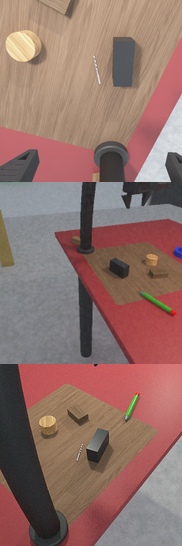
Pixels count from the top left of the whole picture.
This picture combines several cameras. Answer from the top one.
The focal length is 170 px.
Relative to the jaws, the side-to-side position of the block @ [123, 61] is three centimetres to the right.
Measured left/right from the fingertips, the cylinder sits fourteen centimetres to the left.
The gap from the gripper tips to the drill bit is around twenty-seven centimetres.
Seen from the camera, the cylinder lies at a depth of thirty centimetres.
